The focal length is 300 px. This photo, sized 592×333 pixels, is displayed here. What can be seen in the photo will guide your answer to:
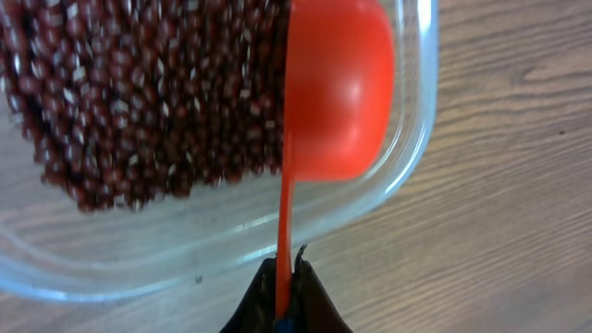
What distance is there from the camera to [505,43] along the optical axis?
0.20m

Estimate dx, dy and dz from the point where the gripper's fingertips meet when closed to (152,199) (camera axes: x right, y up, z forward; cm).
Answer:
(-6.2, 2.0, 3.8)

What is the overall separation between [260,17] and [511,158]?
0.765ft

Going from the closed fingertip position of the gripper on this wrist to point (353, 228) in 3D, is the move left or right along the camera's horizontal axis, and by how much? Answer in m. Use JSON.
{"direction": "right", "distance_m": 0.044}

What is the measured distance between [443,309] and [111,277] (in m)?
0.29

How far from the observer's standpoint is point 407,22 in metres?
0.17

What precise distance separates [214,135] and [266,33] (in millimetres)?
49

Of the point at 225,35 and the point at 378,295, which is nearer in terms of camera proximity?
the point at 225,35

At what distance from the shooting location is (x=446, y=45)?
0.19 meters

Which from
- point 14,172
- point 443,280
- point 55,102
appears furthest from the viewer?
point 443,280

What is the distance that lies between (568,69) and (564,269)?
24.1 centimetres

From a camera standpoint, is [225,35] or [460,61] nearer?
[225,35]

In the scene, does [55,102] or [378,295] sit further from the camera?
[378,295]

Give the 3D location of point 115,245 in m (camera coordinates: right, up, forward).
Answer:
(-0.102, -0.046, 0.170)

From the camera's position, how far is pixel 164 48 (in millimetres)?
117

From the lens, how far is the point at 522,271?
0.31m

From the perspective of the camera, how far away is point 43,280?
6.48 inches

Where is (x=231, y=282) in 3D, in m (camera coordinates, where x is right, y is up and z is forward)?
(-0.042, -0.080, 0.204)

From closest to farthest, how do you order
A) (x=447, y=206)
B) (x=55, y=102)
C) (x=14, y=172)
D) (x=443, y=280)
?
(x=55, y=102) → (x=14, y=172) → (x=447, y=206) → (x=443, y=280)

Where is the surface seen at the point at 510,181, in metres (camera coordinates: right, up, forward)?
(0.184, -0.014, 0.253)

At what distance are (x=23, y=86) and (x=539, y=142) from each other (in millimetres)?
331

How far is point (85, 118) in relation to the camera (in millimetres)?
112

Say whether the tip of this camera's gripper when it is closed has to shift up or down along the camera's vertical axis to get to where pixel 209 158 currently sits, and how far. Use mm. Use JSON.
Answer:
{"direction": "up", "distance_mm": 38}

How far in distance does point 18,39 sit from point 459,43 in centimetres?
21.9

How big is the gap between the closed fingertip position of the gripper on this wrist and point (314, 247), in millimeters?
123

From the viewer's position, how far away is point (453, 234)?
0.26 metres

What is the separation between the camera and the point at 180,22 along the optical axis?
116 mm
